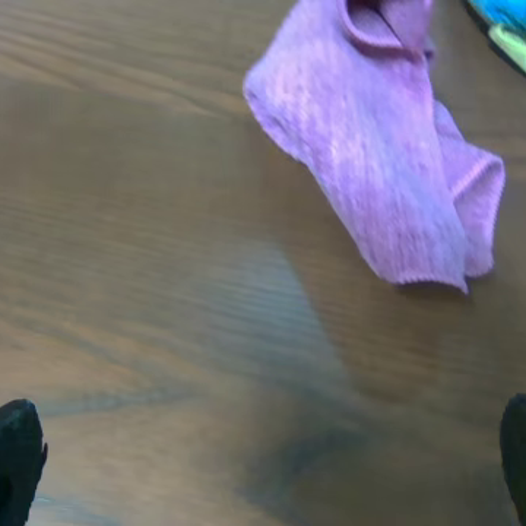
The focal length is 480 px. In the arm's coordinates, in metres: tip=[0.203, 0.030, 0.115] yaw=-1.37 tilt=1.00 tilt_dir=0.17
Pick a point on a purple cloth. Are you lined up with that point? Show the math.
Purple cloth: at (348, 111)
Going straight down, the gripper lands at: (245, 502)
Gap right in the image: about 0.046 m
Gap up in the image: about 0.169 m
Image right, in the arm's axes = (cos(yaw), sin(yaw)) = (cos(-1.37), sin(-1.37)) = (0.199, -0.980)
Image up, in the arm's axes = (-sin(yaw), cos(yaw)) = (0.980, 0.199)
Move = gap right * image right + gap up * image up = 0.046 * (0.199, -0.980) + 0.169 * (0.980, 0.199) = (0.175, -0.011) m
Target = tip + move = (0.203, 0.030) + (0.175, -0.011) = (0.378, 0.019) m
Distance to move = sqrt(0.175^2 + (-0.011)^2) = 0.175 m
Lined up (within 0.02 m)? 0.175 >= 0.02, so no
